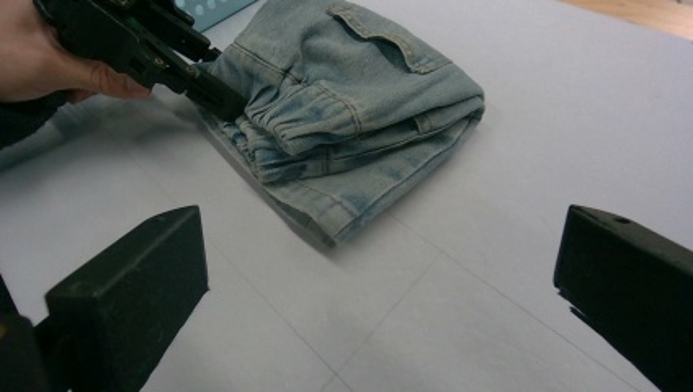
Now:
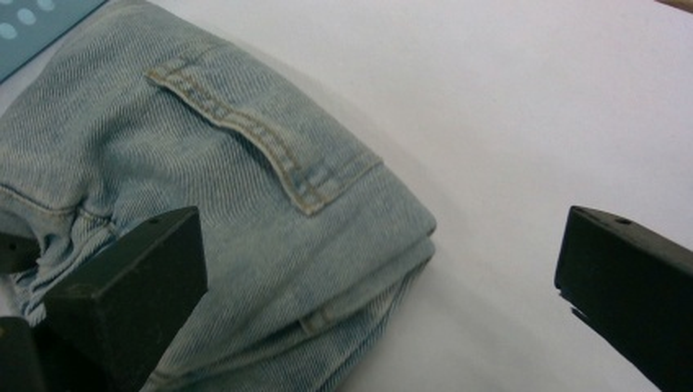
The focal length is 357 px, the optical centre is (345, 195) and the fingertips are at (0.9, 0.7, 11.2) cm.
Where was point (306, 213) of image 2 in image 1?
[421, 72]
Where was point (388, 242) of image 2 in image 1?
[463, 88]
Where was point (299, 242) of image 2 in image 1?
[418, 84]
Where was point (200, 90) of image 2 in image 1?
[354, 21]
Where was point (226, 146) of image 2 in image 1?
[370, 48]
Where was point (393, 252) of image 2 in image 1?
[466, 93]
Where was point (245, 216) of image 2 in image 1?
[381, 81]
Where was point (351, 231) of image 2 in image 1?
[445, 81]
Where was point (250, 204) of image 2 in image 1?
[383, 76]
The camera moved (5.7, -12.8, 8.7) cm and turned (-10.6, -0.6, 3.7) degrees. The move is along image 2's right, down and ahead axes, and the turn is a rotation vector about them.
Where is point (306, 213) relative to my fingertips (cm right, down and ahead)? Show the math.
In image 1: (421, 72)
Lens distortion: small
Without the rotation = (421, 72) rotated by (10.6, 0.6, -3.7) degrees = (421, -14)
Disparity in y = -14 - 213 = -227 px
Pixels from centre = -14 - 195 = -209 px
Depth = (focal length × move down - pixels from centre × move ahead) / disparity = (357 × (-12.8) - (-209) × 8.7) / (-227) = (-4569.6 - (-1818.3)) / (-227) = -2751.3 / (-227) = 12.1 cm
Right of the camera = (x - centre x) × depth / focal length = (306 - 345) × 12.1 / 357 = -1.3 cm
Down from the camera = (y - centre y) × depth / focal length = (213 - 195) × 12.1 / 357 = 0.6 cm
From the fingertips = (right, down, depth) - fingertips = (-1.3, 0.6, 12.1) - (0.9, 0.7, 11.2) = (-2.2, -0.1, 0.9) cm
If I closed now, would that point be between the fingertips? maybe
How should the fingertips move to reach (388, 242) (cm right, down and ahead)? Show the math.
In image 1: (463, 88)
Lens distortion: small
Without the rotation = (463, 88) rotated by (10.6, 0.6, -3.7) degrees = (467, 2)
Disparity in y = 2 - 242 = -240 px
Pixels from centre = 2 - 195 = -193 px
Depth = (focal length × move down - pixels from centre × move ahead) / disparity = (357 × (-12.8) - (-193) × 8.7) / (-240) = (-4569.6 - (-1679.1)) / (-240) = -2890.5 / (-240) = 12.0 cm
Right of the camera = (x - centre x) × depth / focal length = (388 - 345) × 12.0 / 357 = 1.4 cm
Down from the camera = (y - centre y) × depth / focal length = (242 - 195) × 12.0 / 357 = 1.6 cm
From the fingertips = (right, down, depth) - fingertips = (1.4, 1.6, 12.0) - (0.9, 0.7, 11.2) = (0.5, 0.9, 0.8) cm
If I closed now, would that point be between the fingertips? maybe
